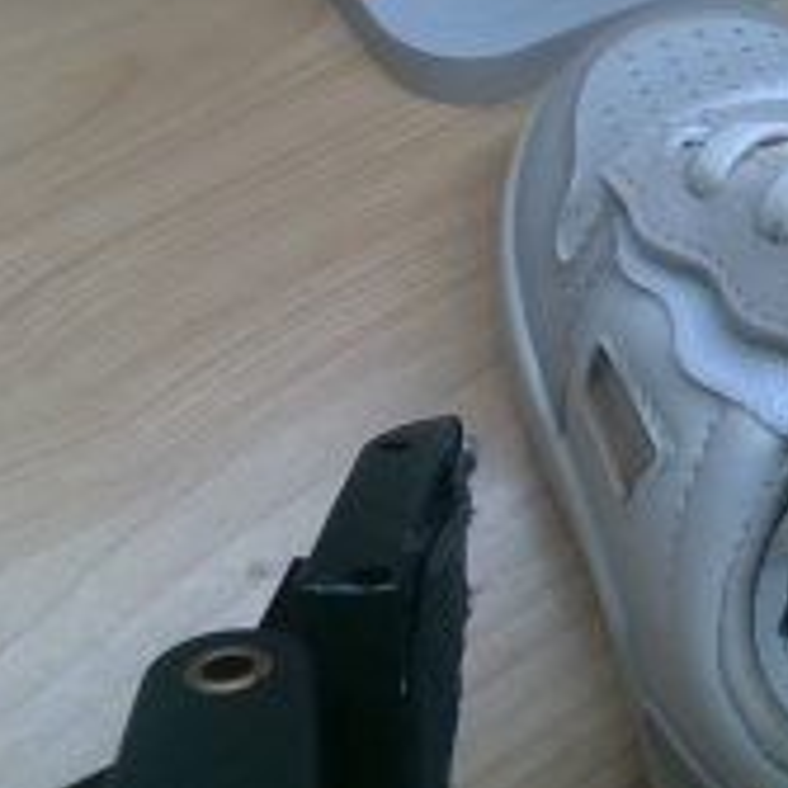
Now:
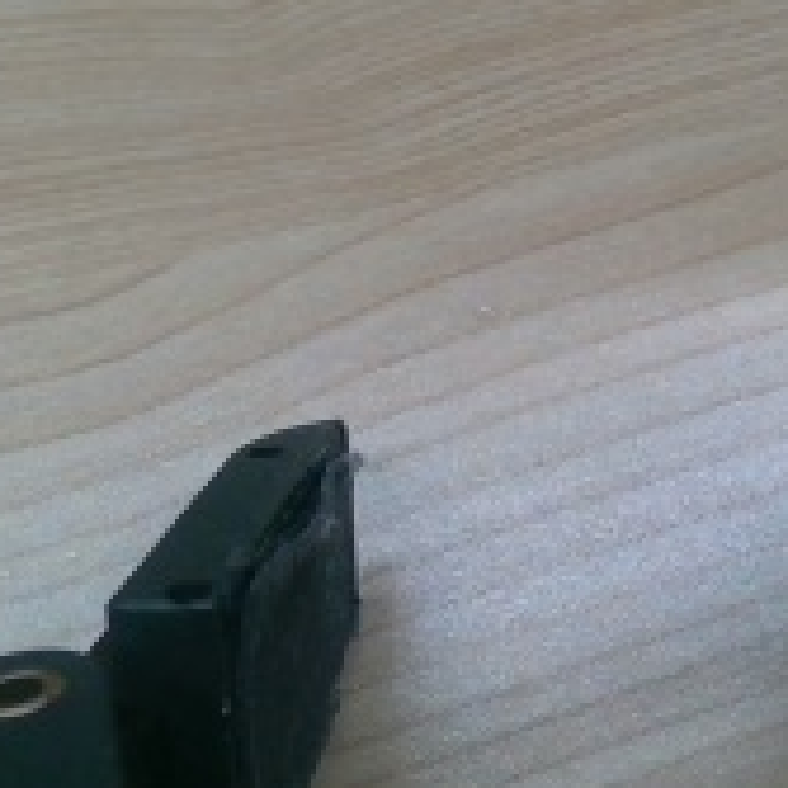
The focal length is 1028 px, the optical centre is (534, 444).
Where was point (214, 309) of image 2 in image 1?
[35, 618]
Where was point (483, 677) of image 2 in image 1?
out of view
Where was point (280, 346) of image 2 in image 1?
[98, 639]
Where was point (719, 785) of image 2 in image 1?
out of view
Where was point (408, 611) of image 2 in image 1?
out of view
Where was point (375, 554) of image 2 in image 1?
out of view
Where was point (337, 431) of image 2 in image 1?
on the gripper
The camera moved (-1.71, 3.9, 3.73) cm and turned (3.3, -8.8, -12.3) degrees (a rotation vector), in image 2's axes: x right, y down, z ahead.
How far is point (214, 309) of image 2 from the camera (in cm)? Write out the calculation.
Same point in image 1: (35, 618)
Lens distortion: small
Without the rotation = (35, 618) rotated by (-3.3, 8.8, 12.3) degrees = (184, 578)
Parallax in y = 578 - 309 = 269 px
Pixels from centre = 578 - 444 = 134 px
Depth = (focal length * move down - pixels from centre * move ahead) / parallax = (1028 * 3.9 - 134 * 3.73) / 269 = (4009.2 - 499.82) / 269 = 3509.38 / 269 = 13.0 cm
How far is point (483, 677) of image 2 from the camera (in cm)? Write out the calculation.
Same point in image 1: out of view, so can't triangulate
Depth: about 10.7 cm
